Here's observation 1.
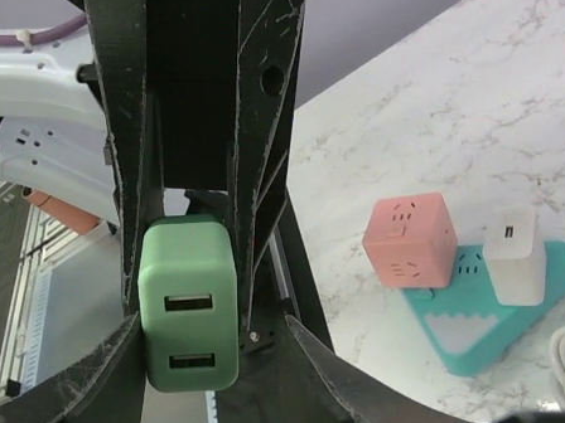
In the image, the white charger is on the right.
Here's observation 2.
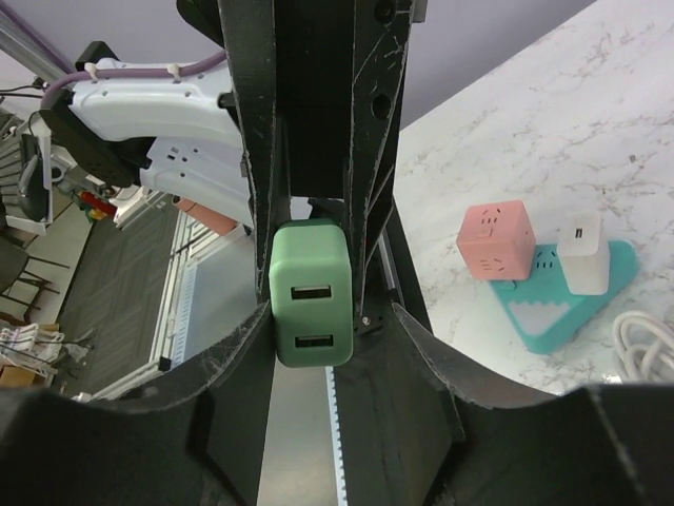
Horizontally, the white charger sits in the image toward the right.
